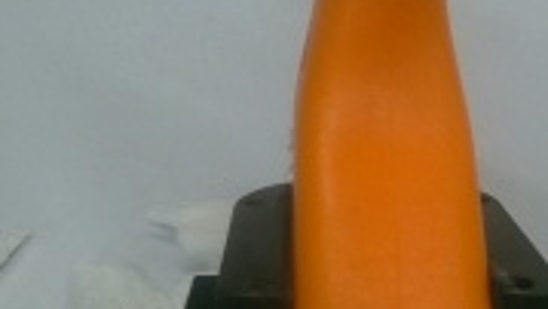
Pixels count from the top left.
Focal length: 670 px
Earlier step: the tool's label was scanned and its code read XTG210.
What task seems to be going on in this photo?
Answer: Possibly clearing up white scraps
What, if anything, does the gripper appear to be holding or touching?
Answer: It appears to be holding a smooth orange object that looks like a handle.
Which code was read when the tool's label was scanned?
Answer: XTG210
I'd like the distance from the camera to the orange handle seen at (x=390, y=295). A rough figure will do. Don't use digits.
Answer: Seventy-five millimetres.
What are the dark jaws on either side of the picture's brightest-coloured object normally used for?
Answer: They are normally used for gripping and holding things.
